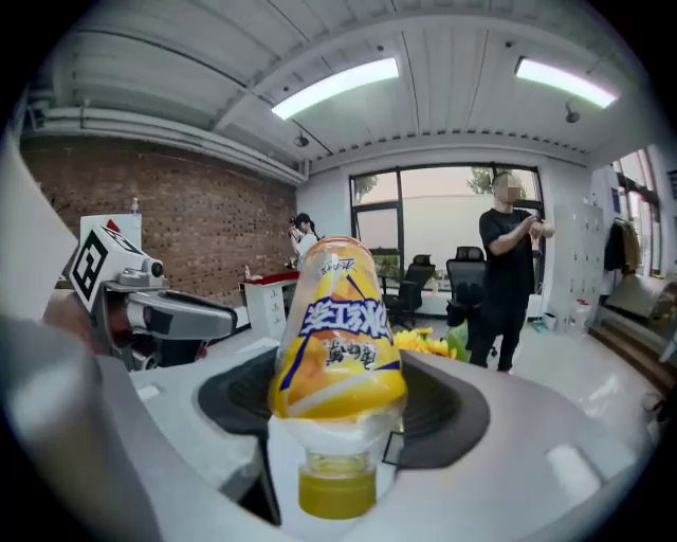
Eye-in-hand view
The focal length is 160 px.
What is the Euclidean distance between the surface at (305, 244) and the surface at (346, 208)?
About 140 centimetres

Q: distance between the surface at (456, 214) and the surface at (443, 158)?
About 98 centimetres

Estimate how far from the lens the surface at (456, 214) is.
About 227 centimetres

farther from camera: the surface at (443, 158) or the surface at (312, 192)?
The surface at (312, 192)

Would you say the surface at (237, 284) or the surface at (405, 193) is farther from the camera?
The surface at (405, 193)

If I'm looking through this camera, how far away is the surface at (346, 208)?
About 285 centimetres

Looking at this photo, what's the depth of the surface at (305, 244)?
About 185 centimetres

